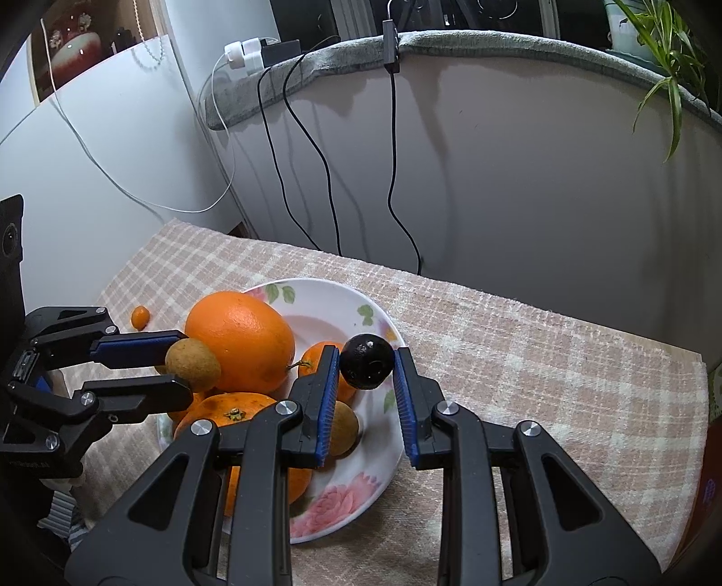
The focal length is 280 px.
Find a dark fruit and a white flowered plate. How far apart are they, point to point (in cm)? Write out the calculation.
Dark fruit: pixel (367, 354), depth ~ 11.4 cm
White flowered plate: pixel (321, 310), depth ~ 19.2 cm
Gap in the image plane ~ 3.3 cm
Depth gap = 19.2 - 11.4 = 7.8 cm
Distance = sqrt(gap in the image plane**2 + depth gap**2) = sqrt(3.3**2 + 7.8**2) = 8.5 cm
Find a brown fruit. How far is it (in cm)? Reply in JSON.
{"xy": [344, 428], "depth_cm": 12.7}
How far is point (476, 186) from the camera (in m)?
0.318
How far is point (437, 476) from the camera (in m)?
0.124
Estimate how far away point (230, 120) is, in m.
0.407
